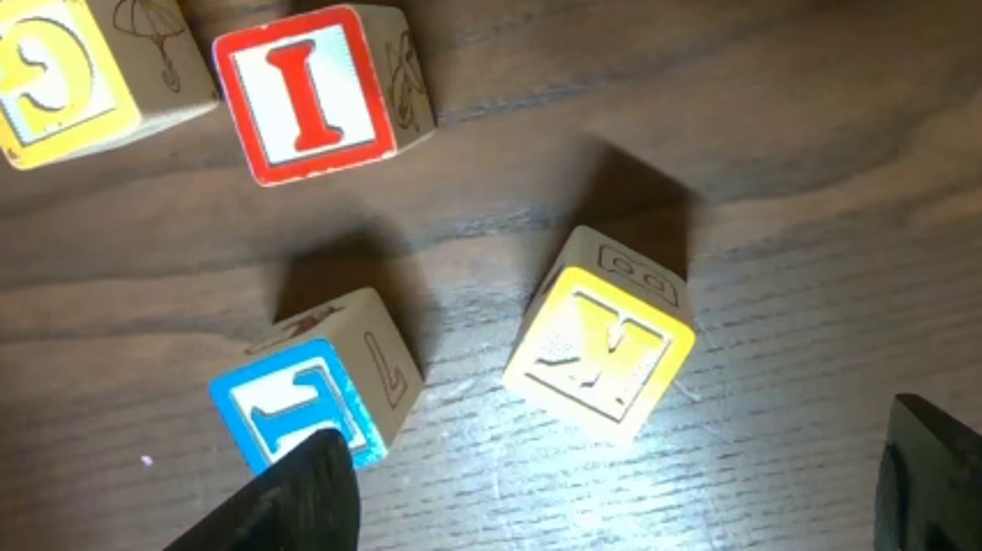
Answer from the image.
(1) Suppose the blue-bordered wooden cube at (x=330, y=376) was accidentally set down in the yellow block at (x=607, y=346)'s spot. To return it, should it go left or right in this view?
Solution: Left.
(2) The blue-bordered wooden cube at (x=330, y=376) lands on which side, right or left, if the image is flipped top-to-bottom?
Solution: Left.
